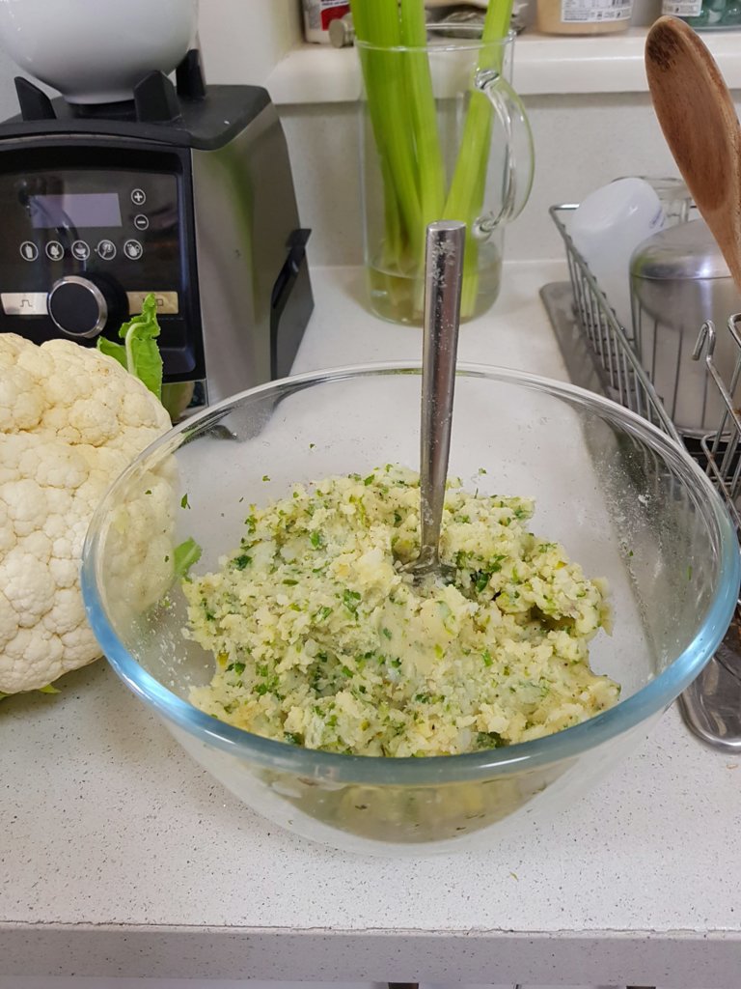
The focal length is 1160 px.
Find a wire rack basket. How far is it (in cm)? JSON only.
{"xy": [609, 339], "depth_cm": 84.9}
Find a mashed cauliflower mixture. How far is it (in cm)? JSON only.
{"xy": [395, 633], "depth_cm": 57.2}
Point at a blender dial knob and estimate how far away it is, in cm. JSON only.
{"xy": [78, 305], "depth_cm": 74.2}
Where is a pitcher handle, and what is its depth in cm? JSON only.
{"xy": [512, 164], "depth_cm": 85.9}
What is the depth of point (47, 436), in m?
0.62
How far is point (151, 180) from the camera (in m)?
0.73
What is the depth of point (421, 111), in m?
0.88
